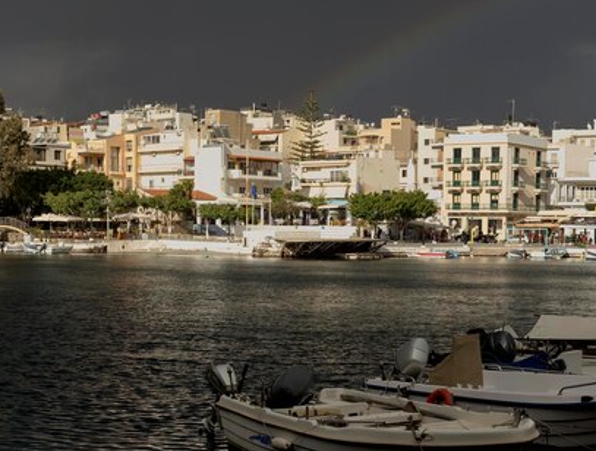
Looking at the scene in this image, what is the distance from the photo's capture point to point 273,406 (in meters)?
15.7

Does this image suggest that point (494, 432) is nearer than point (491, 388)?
Yes

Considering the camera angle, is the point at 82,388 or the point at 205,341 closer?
the point at 82,388

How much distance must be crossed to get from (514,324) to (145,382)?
21.3m

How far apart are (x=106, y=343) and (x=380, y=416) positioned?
21.3 metres

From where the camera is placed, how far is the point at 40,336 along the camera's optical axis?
35865mm

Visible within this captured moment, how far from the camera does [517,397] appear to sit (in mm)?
16151

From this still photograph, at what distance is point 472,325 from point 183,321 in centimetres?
1204

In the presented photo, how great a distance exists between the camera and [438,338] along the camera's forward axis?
119 feet

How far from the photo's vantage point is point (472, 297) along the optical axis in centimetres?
5665

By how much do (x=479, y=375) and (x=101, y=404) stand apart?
8764 mm

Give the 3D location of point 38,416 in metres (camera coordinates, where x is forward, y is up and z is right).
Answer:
(20.28, -3.86, -5.23)

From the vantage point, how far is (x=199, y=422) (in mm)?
19649

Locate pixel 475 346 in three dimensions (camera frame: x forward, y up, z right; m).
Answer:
(17.21, -2.11, 3.09)

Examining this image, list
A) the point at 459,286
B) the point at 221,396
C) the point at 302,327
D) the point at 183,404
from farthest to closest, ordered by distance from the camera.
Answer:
the point at 459,286
the point at 302,327
the point at 183,404
the point at 221,396

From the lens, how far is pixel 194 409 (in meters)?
21.1

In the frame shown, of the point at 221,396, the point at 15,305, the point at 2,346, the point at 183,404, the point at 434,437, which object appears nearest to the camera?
the point at 434,437

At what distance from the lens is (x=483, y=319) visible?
43.7m

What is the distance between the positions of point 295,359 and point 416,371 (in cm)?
1236

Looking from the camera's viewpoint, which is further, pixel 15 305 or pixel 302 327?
pixel 15 305

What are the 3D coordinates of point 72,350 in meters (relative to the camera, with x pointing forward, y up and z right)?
(31.78, -3.97, -7.14)

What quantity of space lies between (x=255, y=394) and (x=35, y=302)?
30.6 metres

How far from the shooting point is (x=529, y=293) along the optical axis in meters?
61.4
